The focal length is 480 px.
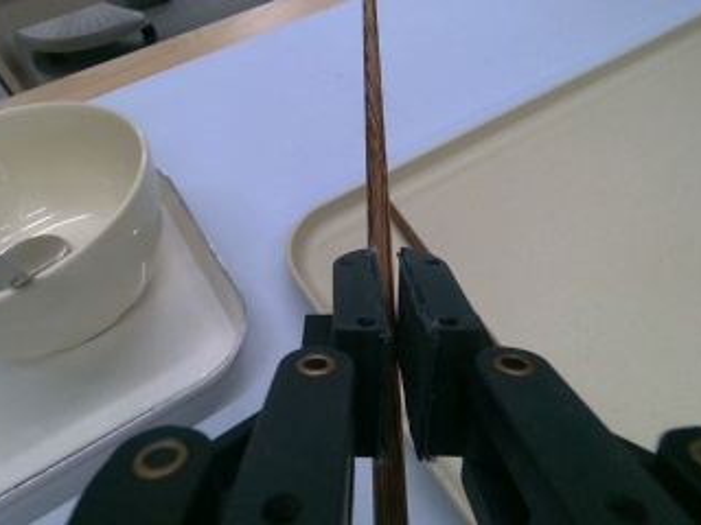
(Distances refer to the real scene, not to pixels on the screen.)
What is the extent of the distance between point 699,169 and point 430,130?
0.466ft

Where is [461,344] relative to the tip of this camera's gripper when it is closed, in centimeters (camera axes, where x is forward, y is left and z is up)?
(-3.7, -1.2, -0.6)

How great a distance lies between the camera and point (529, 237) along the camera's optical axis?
0.752 feet

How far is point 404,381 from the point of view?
9.0cm

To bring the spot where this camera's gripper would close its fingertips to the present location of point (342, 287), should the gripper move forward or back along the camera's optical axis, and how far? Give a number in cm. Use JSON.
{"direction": "back", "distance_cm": 2.4}

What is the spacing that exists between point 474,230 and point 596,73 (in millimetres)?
152

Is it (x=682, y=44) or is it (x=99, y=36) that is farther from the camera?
(x=99, y=36)

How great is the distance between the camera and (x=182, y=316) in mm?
214

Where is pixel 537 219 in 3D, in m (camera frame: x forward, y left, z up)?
(0.235, -0.092, 0.021)

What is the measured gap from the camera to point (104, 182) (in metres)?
0.229

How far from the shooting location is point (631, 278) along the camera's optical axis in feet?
0.692

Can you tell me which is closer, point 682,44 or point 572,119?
point 572,119

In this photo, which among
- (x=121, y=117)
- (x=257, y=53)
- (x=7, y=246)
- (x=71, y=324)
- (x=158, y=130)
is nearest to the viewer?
(x=71, y=324)

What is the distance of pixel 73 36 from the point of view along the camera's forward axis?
150.8cm

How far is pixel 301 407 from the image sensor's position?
0.201 ft

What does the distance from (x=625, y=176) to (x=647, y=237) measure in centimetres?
4.3

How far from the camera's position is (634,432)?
0.170m

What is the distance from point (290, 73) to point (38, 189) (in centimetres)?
18.8

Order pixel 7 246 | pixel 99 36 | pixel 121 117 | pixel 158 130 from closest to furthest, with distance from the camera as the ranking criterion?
pixel 121 117 < pixel 7 246 < pixel 158 130 < pixel 99 36

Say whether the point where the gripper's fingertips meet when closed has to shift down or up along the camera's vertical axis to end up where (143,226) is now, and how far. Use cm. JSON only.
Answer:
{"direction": "up", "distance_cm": 2.2}

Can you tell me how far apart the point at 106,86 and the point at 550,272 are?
0.373m

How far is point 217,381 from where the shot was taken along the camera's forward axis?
0.634 ft

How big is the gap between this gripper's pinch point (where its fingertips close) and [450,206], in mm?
143

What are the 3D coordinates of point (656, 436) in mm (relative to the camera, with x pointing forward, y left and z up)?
(169, -107, -61)

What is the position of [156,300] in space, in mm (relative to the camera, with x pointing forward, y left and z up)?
(220, 91, -18)

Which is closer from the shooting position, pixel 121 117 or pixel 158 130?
pixel 121 117

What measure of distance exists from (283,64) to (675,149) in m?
0.257
